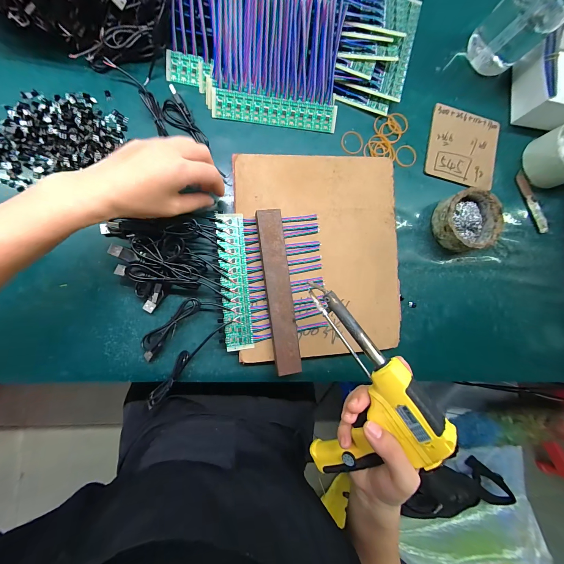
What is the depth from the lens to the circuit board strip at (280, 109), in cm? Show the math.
Opposite edges: (210, 101), (335, 121)
Real span across the view: about 16.9 cm
Apparent span = sqrt((335 - 210)^2 + (121 - 101)^2) = 127 px
Focal length: about 260 px
Distance from the camera = focal length * real span / apparent span = 260 * 16.9 / 127 = 34.6 cm
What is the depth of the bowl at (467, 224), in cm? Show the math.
Opposite edges: (430, 220), (503, 220)
Real span across the view: about 10.4 cm
Apparent span = 503 - 430 = 73 px
Distance from the camera = focal length * real span / apparent span = 260 * 10.4 / 73 = 37.0 cm
